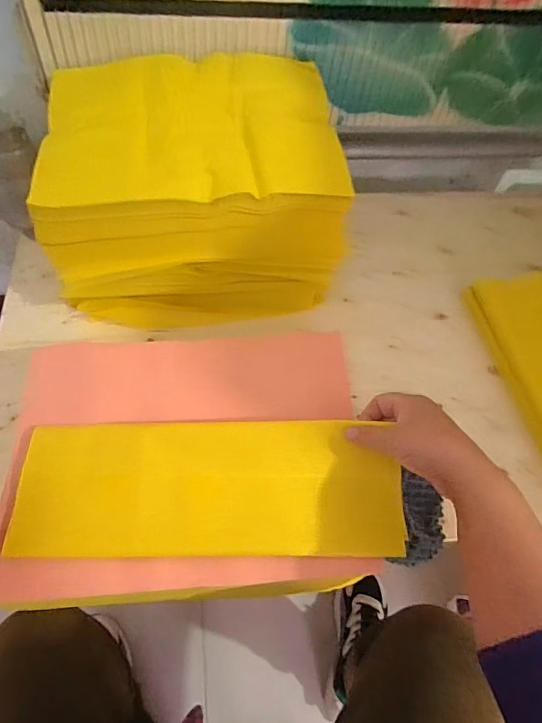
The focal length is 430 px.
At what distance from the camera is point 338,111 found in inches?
28.63

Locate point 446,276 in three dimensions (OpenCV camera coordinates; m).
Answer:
(0.283, -0.133, 0.731)

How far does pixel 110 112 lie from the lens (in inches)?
21.64

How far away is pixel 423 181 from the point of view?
95.0cm

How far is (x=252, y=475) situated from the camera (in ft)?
1.323

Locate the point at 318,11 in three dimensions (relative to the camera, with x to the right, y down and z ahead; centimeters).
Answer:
(6.1, -46.2, 62.3)

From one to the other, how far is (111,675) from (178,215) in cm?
48.4

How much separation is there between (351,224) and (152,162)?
380 millimetres

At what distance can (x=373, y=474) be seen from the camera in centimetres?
40.7

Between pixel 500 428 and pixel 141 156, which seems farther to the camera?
pixel 500 428

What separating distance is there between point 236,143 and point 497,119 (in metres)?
0.522

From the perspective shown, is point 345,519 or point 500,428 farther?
point 500,428

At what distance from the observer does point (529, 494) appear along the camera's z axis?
0.543 m

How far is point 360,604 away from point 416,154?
86.6 centimetres

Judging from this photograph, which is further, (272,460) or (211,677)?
(211,677)

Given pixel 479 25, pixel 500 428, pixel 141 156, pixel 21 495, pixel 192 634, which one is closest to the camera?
pixel 21 495

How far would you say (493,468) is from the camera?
0.326 m

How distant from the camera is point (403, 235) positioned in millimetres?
784

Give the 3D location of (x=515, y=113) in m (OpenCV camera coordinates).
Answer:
(0.407, -0.411, 0.789)

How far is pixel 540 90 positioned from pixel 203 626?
1087 millimetres

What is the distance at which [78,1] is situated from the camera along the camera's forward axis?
57.1 centimetres

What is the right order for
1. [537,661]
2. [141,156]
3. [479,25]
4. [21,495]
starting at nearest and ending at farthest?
[537,661], [21,495], [141,156], [479,25]

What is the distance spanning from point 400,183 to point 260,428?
734 millimetres
